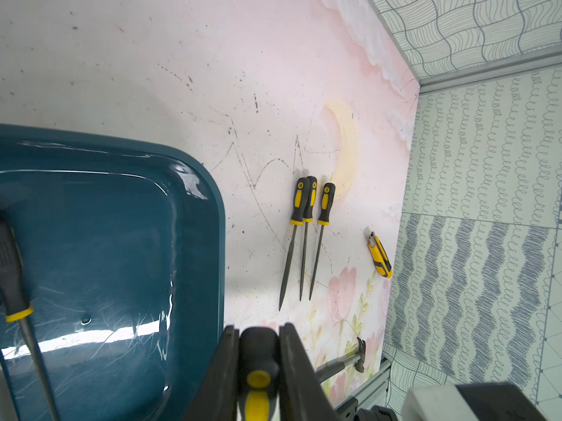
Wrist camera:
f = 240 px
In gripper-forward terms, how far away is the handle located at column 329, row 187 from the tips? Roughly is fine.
27 cm.

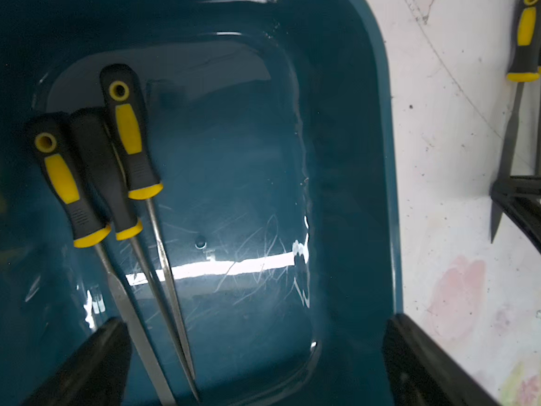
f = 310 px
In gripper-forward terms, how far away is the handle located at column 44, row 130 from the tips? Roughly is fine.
7 cm.

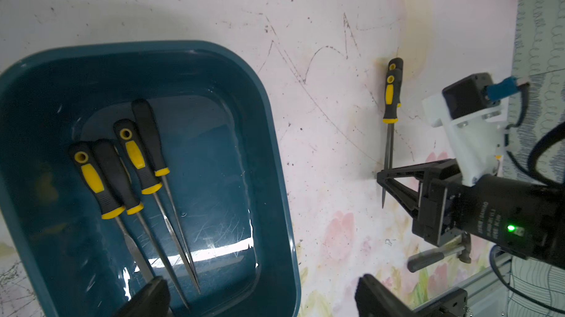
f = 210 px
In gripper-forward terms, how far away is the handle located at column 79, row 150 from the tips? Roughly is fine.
9 cm.

